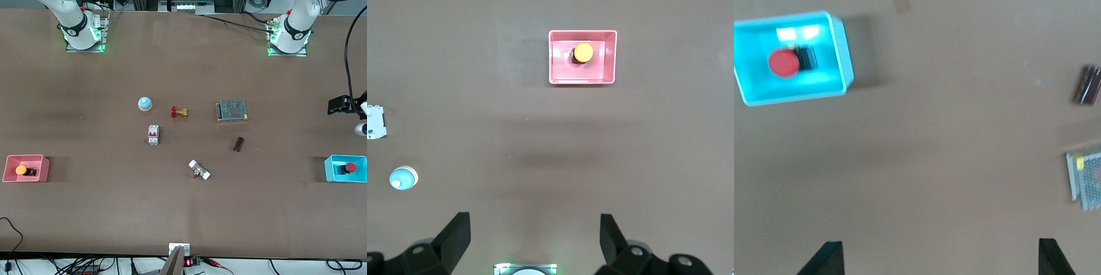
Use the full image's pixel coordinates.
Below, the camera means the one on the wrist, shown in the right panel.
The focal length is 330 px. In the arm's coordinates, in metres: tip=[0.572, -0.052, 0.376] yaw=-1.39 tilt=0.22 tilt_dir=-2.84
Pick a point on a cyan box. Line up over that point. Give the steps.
Cyan box: pixel (741, 77)
Where the gripper would land: (950, 89)
Error right in the image: about -0.285 m
Error up in the image: about 0.038 m
Image right, in the arm's axes = (cos(yaw), sin(yaw)) = (cos(-1.39), sin(-1.39)) = (0.180, -0.984)
Image up, in the arm's axes = (-sin(yaw), cos(yaw)) = (0.984, 0.180)
Move = error right * image right + error up * image up = -0.285 * (0.180, -0.984) + 0.038 * (0.984, 0.180) = (-0.014, 0.287) m
Goal = tip + move = (0.572, -0.052) + (-0.014, 0.287) = (0.558, 0.235) m
Length of the move = sqrt((-0.014)^2 + 0.287^2) = 0.287 m
Lined up before the move (within 0.02 m)? 0.287 >= 0.02, so no
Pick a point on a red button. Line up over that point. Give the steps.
Red button: pixel (784, 64)
Where the gripper would land: (950, 89)
Error right in the image: about -0.218 m
Error up in the image: about 0.056 m
Image right, in the arm's axes = (cos(yaw), sin(yaw)) = (cos(-1.39), sin(-1.39)) = (0.180, -0.984)
Image up, in the arm's axes = (-sin(yaw), cos(yaw)) = (0.984, 0.180)
Move = error right * image right + error up * image up = -0.218 * (0.180, -0.984) + 0.056 * (0.984, 0.180) = (0.016, 0.225) m
Goal = tip + move = (0.572, -0.052) + (0.016, 0.225) = (0.588, 0.173) m
Length of the move = sqrt(0.016^2 + 0.225^2) = 0.226 m
Lined up before the move (within 0.02 m)? 0.226 >= 0.02, so no
